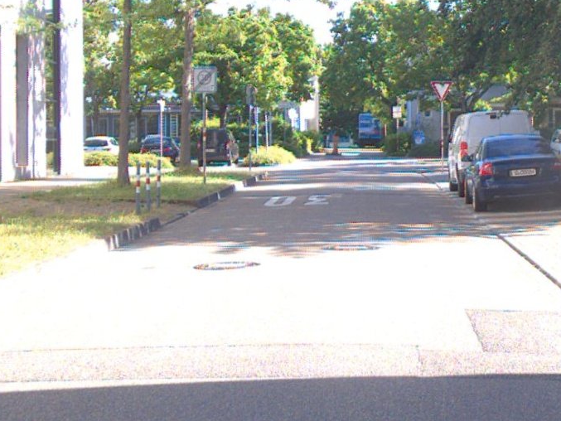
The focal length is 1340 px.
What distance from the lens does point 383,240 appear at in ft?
62.4

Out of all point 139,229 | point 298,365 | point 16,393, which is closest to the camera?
point 16,393

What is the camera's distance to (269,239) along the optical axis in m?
19.7

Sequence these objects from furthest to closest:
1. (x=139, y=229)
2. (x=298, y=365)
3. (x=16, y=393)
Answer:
(x=139, y=229) → (x=298, y=365) → (x=16, y=393)

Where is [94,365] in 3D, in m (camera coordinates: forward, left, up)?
(9.24, 1.24, -0.98)

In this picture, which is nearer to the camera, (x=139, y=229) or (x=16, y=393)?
(x=16, y=393)

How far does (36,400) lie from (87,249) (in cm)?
929

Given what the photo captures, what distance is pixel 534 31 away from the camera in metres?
24.2

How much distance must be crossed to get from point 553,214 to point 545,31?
10.5 ft

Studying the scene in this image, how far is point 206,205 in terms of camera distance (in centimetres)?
2964

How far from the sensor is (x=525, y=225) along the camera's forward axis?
71.0ft

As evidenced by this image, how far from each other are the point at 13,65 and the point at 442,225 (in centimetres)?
2047

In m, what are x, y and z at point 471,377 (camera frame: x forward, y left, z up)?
(8.52, -1.22, -1.02)

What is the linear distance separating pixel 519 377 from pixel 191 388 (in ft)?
6.84

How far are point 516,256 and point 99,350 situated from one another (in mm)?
8172

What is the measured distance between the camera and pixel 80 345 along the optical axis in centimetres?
1021

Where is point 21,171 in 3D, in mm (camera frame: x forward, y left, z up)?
(40219, 7526, 1098)

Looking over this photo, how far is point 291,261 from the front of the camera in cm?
1616

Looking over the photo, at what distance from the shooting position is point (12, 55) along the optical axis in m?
39.1

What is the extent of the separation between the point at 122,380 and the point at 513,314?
13.5 ft

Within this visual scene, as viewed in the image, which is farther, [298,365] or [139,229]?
[139,229]

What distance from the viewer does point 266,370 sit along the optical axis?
8856 millimetres

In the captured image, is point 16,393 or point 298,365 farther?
point 298,365
